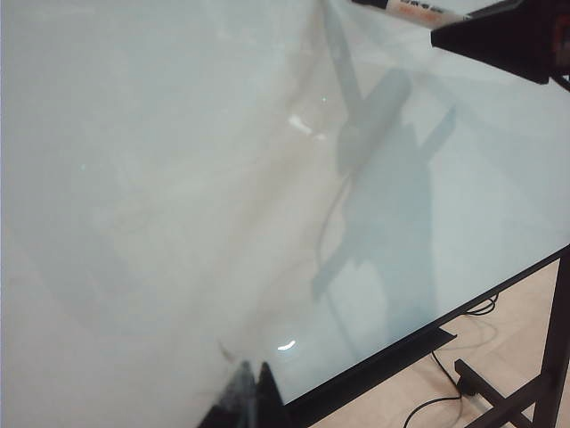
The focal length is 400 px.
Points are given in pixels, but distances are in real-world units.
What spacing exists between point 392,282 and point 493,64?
0.29 metres

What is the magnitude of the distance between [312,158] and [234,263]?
127 mm

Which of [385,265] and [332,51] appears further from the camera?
[385,265]

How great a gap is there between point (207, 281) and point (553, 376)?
801mm

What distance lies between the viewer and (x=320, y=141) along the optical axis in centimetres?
38.1

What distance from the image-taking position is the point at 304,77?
0.35 meters

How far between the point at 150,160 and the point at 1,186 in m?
0.10

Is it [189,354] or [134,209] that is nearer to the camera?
[134,209]

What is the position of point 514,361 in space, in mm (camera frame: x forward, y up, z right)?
(1232, -444, 672)

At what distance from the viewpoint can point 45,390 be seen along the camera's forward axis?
0.36m

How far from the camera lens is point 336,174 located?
15.90 inches

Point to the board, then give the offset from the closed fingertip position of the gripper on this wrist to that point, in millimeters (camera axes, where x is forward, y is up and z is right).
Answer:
[134,178], offset (227, 67, -116)

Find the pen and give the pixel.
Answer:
[419,12]

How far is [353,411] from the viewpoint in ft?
3.98

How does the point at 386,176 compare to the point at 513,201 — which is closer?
the point at 386,176

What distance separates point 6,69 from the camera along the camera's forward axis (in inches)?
10.27

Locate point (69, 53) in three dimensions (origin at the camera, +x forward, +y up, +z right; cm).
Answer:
(27.1, 10.7, -14.9)

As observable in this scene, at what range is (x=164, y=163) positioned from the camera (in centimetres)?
32.7

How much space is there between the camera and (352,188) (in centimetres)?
41.9
